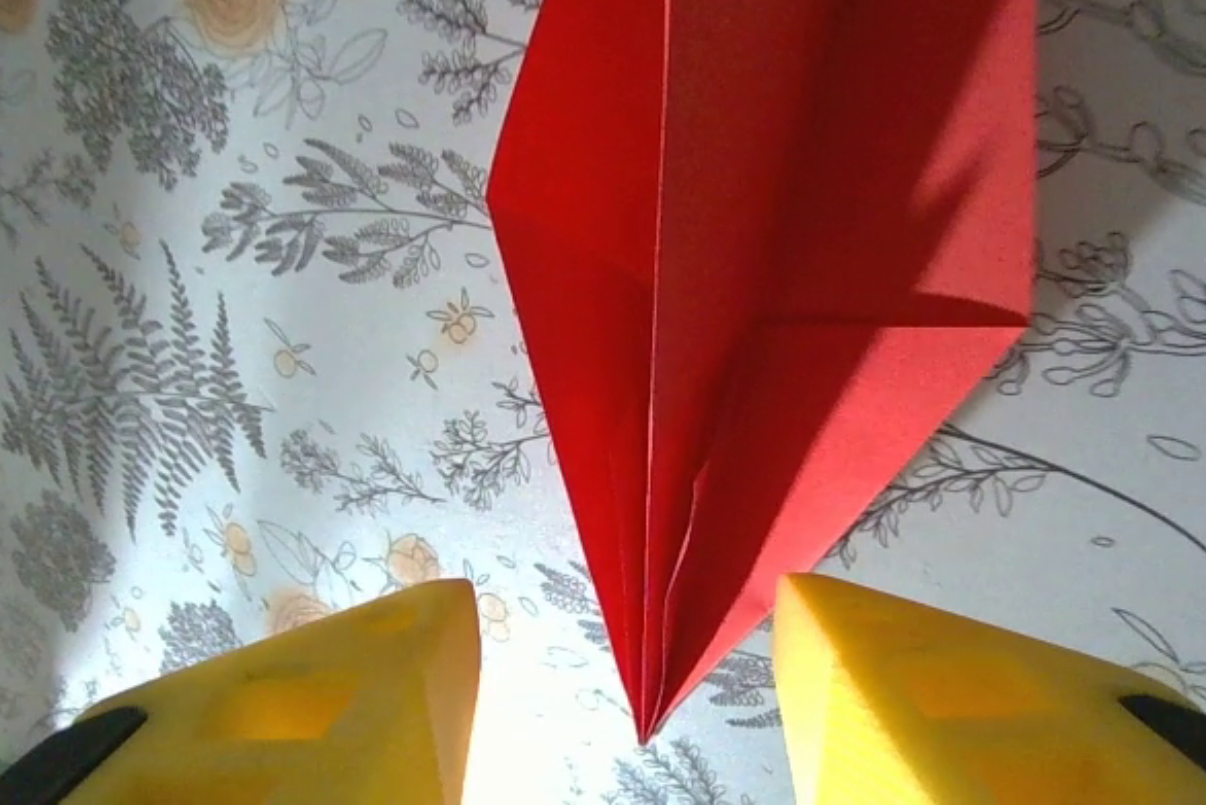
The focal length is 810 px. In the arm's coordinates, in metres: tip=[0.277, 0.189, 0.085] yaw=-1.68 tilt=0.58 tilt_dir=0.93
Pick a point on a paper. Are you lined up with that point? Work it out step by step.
Paper: pixel (850, 268)
Going straight down, the gripper lands at: (776, 470)
Error right in the picture ≈ 0.010 m
Error up in the picture ≈ 0.035 m
Picture right, in the arm's axes = (cos(yaw), sin(yaw)) = (cos(-1.68), sin(-1.68)) = (-0.109, -0.994)
Picture up, in the arm's axes = (-sin(yaw), cos(yaw)) = (0.994, -0.109)
Move = error right × picture right + error up × picture up = 0.010 × (-0.109, -0.994) + 0.035 × (0.994, -0.109) = (0.034, -0.014) m
New position = tip + move = (0.277, 0.189) + (0.034, -0.014) = (0.311, 0.175) m
Distance to move = √(0.034² + (-0.014)²) = 0.037 m
Lined up (within 0.02 m)? 0.037 ≥ 0.02, so no
